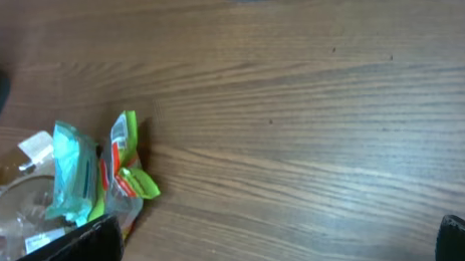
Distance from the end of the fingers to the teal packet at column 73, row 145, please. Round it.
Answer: 41 cm
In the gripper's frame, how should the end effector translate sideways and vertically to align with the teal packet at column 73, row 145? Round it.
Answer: 26 cm to the left / 14 cm down
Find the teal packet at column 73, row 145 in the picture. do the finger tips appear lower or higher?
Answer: lower
